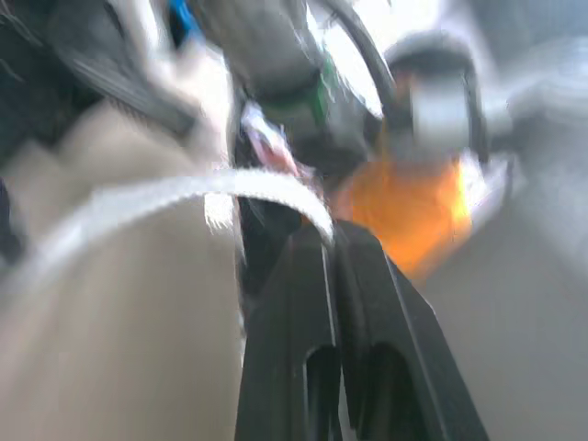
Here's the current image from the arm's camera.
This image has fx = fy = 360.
The picture puts pixel (424, 310) at a depth of 6.2 cm.
Comparing how far pixel (306, 238) and pixel (269, 84) are from the camera, the farther is pixel (269, 84).
Relative to the camera, pixel (339, 296) sits at a depth of 6.6 cm.
